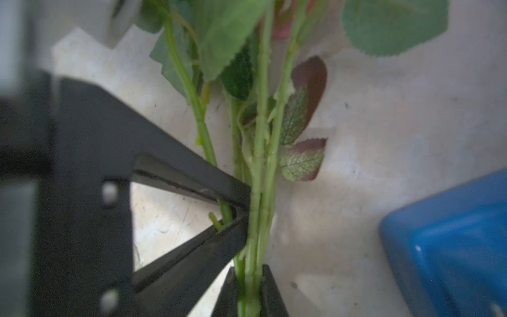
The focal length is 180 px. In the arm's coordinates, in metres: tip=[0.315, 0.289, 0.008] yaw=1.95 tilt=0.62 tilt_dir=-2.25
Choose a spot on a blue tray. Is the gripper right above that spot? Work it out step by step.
Blue tray: pixel (449, 241)
Where the gripper would land: (251, 265)
Gap right in the image ≈ 0.071 m
Gap up in the image ≈ 0.025 m
Image right, in the arm's axes = (cos(yaw), sin(yaw)) = (cos(1.95), sin(1.95)) = (-0.370, 0.929)
Image up, in the arm's axes = (-sin(yaw), cos(yaw)) = (-0.929, -0.370)
Move = gap right × image right + gap up × image up = 0.071 × (-0.370, 0.929) + 0.025 × (-0.929, -0.370) = (-0.049, 0.057) m
Goal = tip + move = (0.315, 0.289) + (-0.049, 0.057) = (0.266, 0.346) m
Length of the move = √((-0.049)² + 0.057²) = 0.075 m
Lined up (within 0.02 m)? 0.075 ≥ 0.02, so no
